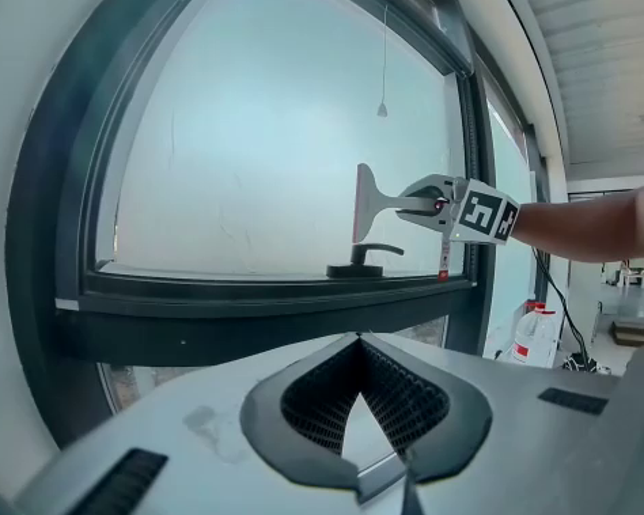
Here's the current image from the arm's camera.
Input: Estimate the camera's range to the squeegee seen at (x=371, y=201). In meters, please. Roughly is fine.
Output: Estimated at 0.35 m.
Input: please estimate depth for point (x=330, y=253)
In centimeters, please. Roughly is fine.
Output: Approximately 38 cm.
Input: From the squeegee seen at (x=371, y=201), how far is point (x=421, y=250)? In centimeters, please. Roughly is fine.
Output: Somewhere around 24 cm.
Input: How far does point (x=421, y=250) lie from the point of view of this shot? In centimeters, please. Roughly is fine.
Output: About 50 cm.
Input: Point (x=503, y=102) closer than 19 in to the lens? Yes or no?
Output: no
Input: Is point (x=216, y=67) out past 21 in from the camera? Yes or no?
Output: no
